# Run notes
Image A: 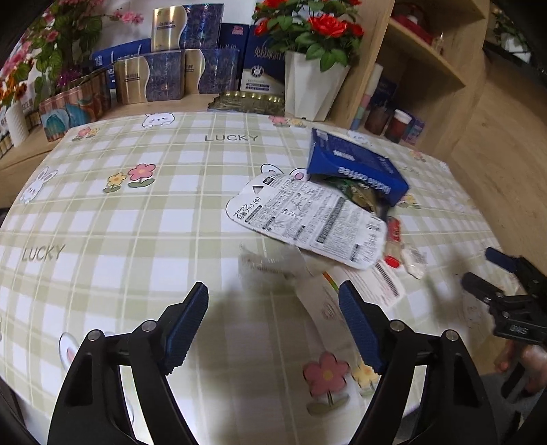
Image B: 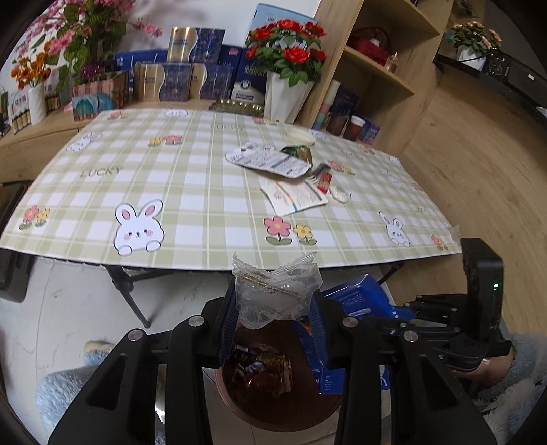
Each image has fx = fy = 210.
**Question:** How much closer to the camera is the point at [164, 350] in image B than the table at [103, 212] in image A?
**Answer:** 13.0 cm

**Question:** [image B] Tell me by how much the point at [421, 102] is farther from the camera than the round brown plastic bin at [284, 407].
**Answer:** Approximately 32.1 cm

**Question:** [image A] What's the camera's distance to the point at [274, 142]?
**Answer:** Approximately 34.9 cm

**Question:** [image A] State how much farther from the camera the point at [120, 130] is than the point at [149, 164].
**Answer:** Approximately 5.6 cm

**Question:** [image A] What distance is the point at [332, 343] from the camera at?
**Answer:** Approximately 15.4 cm

